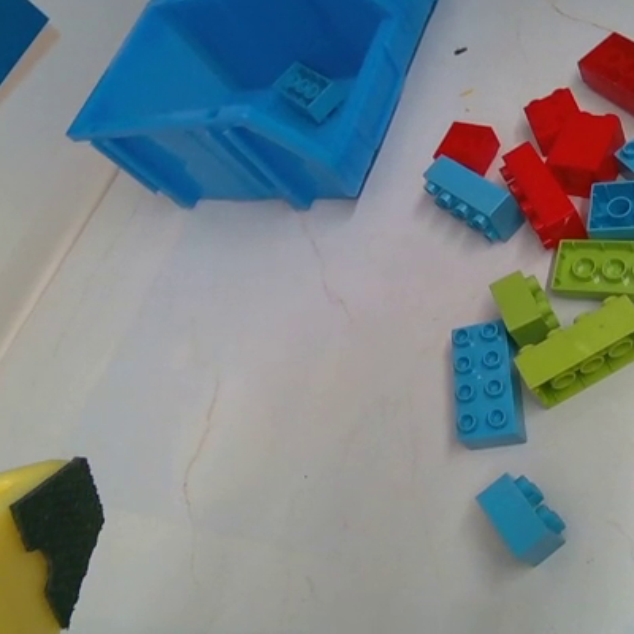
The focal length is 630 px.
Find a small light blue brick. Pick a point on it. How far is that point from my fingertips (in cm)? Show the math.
Where the fingertips would meet: pixel (401, 491), depth ≈ 9.4 cm
Small light blue brick: pixel (520, 519), depth ≈ 27.5 cm
Ahead = object depth - fingertip depth = 27.5 - 9.4 = 18.1 cm
Right of the fingertips ≈ 5.6 cm
Down from the fingertips ≈ 8.0 cm
Total distance = sqrt(ahead^2 + right^2 + down^2) = sqrt(18.1^2 + 5.6^2 + 8.0^2) = 20.6 cm
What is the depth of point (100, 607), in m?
0.392
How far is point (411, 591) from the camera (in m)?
0.309
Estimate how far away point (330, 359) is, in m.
0.405
